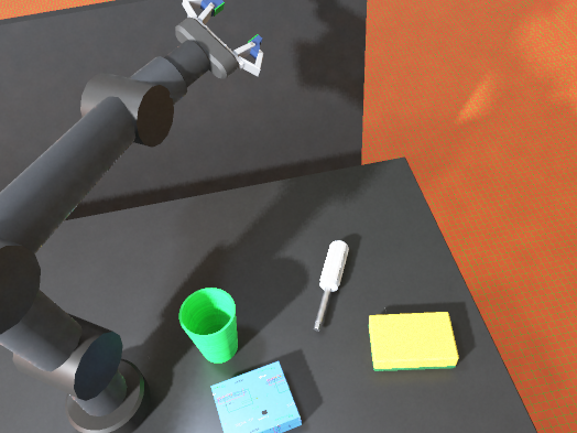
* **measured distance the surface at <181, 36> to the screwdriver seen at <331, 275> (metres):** 0.370
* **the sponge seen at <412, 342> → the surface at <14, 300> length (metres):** 0.449
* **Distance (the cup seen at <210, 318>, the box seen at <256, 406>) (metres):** 0.132
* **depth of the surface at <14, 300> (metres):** 0.421
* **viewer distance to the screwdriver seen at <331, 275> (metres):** 0.739
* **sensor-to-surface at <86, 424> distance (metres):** 0.620
